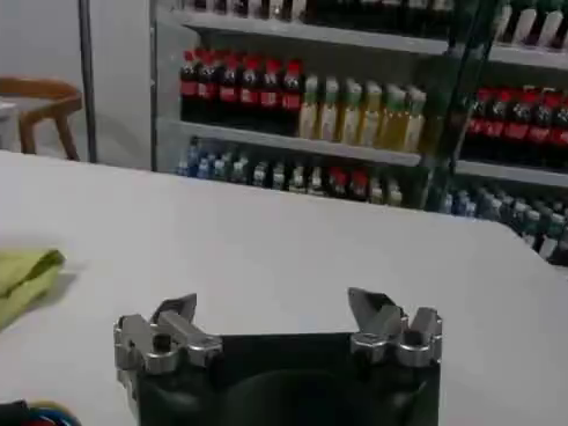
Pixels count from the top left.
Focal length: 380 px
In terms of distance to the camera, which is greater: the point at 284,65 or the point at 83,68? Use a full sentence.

Out of the point at 284,65 and the point at 83,68, the one further from the camera is the point at 83,68.

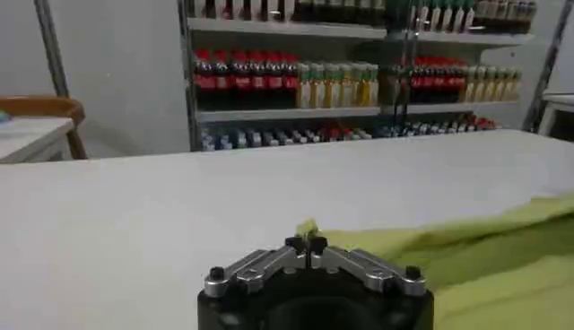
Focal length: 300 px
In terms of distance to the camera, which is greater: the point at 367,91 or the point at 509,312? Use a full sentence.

Out of the point at 367,91 and the point at 509,312, the one further from the camera is the point at 367,91.

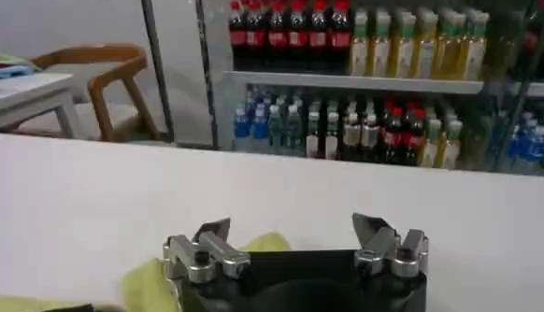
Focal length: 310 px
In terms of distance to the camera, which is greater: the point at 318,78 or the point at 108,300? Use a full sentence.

Out of the point at 318,78 and the point at 108,300, the one further from the camera is the point at 318,78.

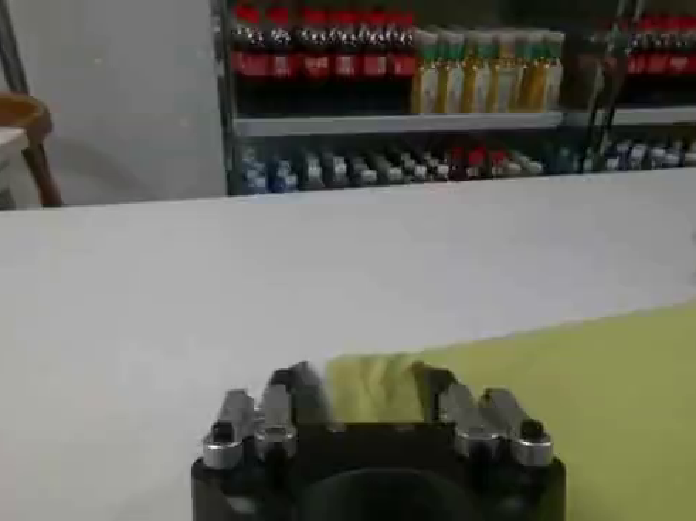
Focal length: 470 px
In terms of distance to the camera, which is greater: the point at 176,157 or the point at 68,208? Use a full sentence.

Out of the point at 176,157 and the point at 68,208, the one further from the camera is the point at 176,157.

